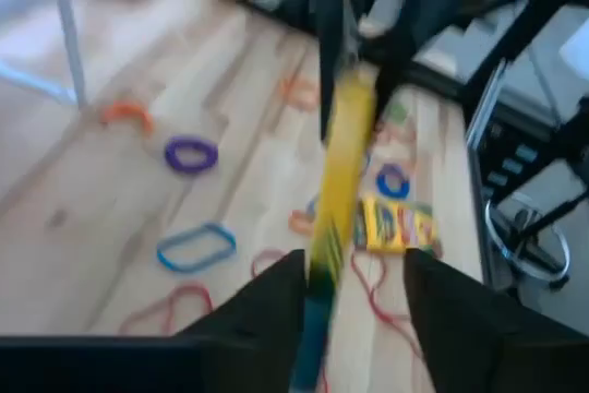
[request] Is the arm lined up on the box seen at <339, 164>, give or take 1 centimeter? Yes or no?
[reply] no
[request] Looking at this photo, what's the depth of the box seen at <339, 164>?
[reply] 11.2 centimeters
